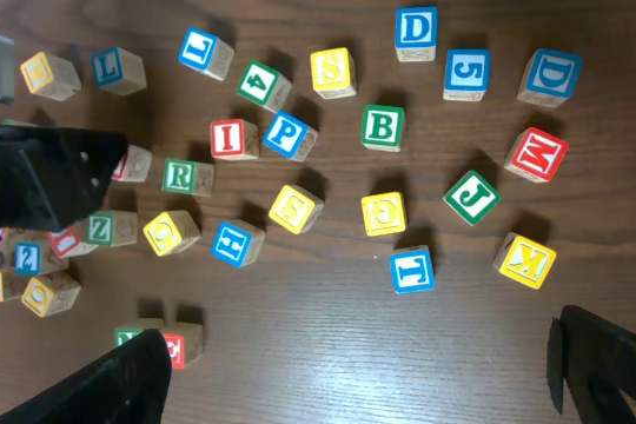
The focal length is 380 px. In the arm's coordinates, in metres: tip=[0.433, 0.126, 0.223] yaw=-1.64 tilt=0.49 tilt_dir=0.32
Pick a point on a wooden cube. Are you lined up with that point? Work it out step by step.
Wooden cube: pixel (48, 71)
Spot straight below the gripper: (403, 263)
Gap right in the image ≈ -0.326 m
Gap up in the image ≈ 0.170 m
Image right, in the arm's axes = (cos(yaw), sin(yaw)) = (cos(-1.64), sin(-1.64)) = (-0.069, -0.998)
Image up, in the arm's axes = (-sin(yaw), cos(yaw)) = (0.998, -0.069)
Move = gap right × image right + gap up × image up = -0.326 × (-0.069, -0.998) + 0.170 × (0.998, -0.069) = (0.192, 0.314) m
Goal = tip + move = (0.433, 0.126) + (0.192, 0.314) = (0.625, 0.440) m
Length of the move = √(0.192² + 0.314²) = 0.368 m
Lined up (within 0.02 m)? 0.368 ≥ 0.02, so no
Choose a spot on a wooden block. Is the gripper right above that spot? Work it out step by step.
Wooden block: pixel (116, 64)
Spot straight below the gripper: (403, 263)
Gap right in the image ≈ -0.252 m
Gap up in the image ≈ 0.171 m
Image right, in the arm's axes = (cos(yaw), sin(yaw)) = (cos(-1.64), sin(-1.64)) = (-0.069, -0.998)
Image up, in the arm's axes = (-sin(yaw), cos(yaw)) = (0.998, -0.069)
Move = gap right × image right + gap up × image up = -0.252 × (-0.069, -0.998) + 0.171 × (0.998, -0.069) = (0.188, 0.240) m
Goal = tip + move = (0.433, 0.126) + (0.188, 0.240) = (0.621, 0.366) m
Length of the move = √(0.188² + 0.240²) = 0.305 m
Lined up (within 0.02 m)? 0.305 ≥ 0.02, so no
